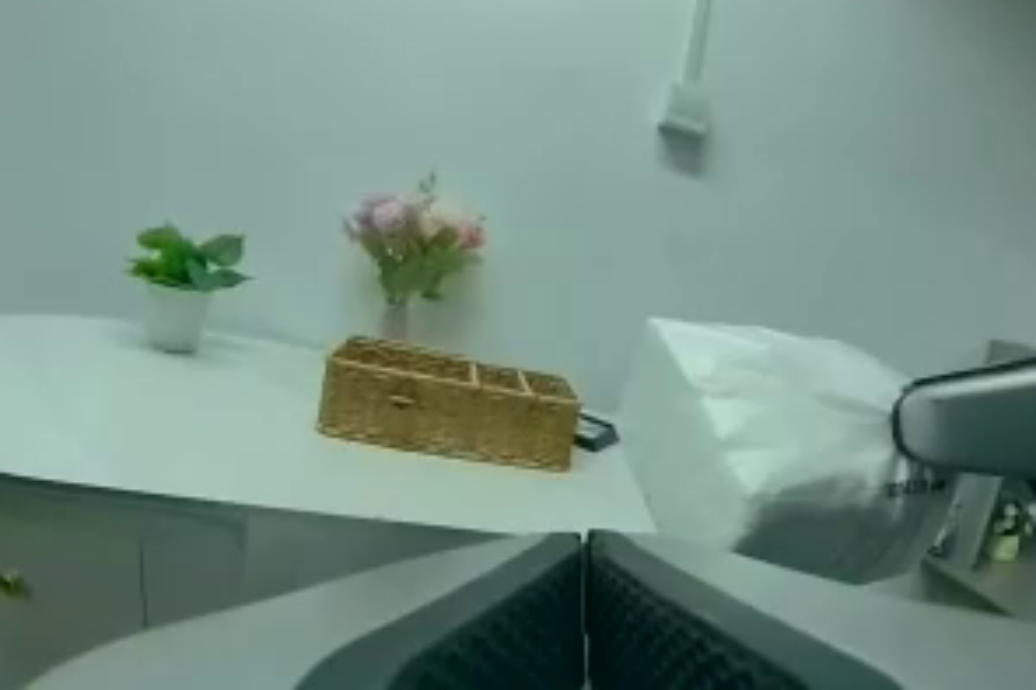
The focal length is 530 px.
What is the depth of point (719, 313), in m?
1.083
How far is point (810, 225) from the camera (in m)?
1.125
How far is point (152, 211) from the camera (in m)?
0.830
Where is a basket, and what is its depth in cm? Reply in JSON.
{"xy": [386, 394], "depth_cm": 58.3}
